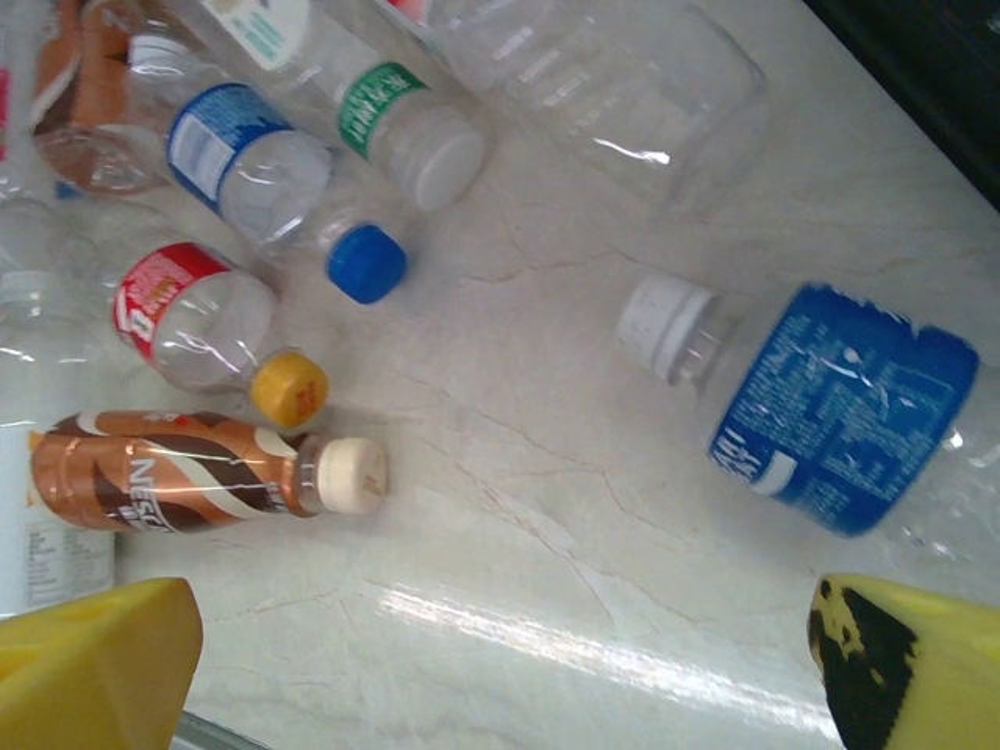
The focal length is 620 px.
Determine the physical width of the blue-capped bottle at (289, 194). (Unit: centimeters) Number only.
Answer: 4.9
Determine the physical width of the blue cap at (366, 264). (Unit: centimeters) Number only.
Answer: 3.0
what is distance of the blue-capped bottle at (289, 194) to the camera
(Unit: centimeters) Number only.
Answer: 25.3
